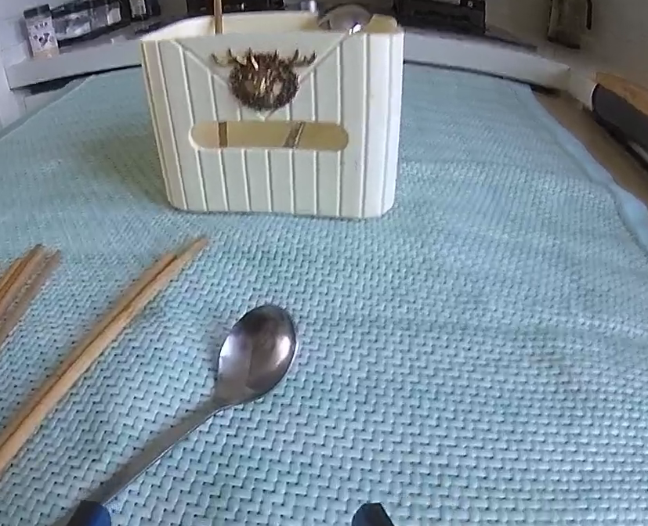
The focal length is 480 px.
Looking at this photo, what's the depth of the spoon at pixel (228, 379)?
197 millimeters.
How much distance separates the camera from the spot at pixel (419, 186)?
376 millimeters.
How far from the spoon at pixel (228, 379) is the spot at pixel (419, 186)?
241 millimeters.
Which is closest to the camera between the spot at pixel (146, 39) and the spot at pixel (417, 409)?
The spot at pixel (417, 409).
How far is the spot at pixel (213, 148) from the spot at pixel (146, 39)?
86 millimeters.
